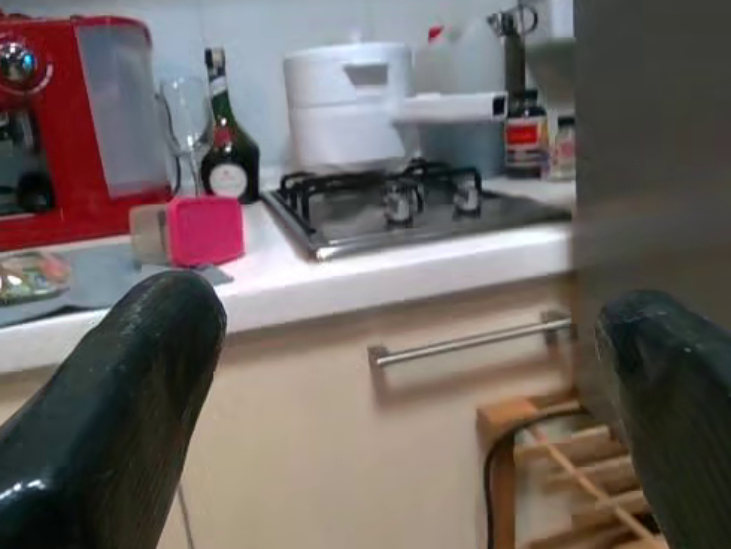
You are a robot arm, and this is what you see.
Give the depth of the spot at (305, 248) relative to the camera. Give it in cm.

61.3 centimetres

Depth order question: does the spot at (481, 524) come after the spot at (413, 291) going away from the camera?

yes

What's the depth of the spot at (258, 516) in this frame? Give it in cm.

58.5 centimetres

What depth would a depth sensor at the camera report for the spot at (63, 376)? Give it in cm.

6.8 centimetres

How far is the spot at (504, 87) from where the picture was taken? Give it in cm.

95.2 centimetres

From the spot at (258, 516), how far is the spot at (63, 376)? Give it in cm.

56.6 centimetres

How far into the scene is the spot at (114, 396), counting from the camera? Give it in cm.

6.5 centimetres

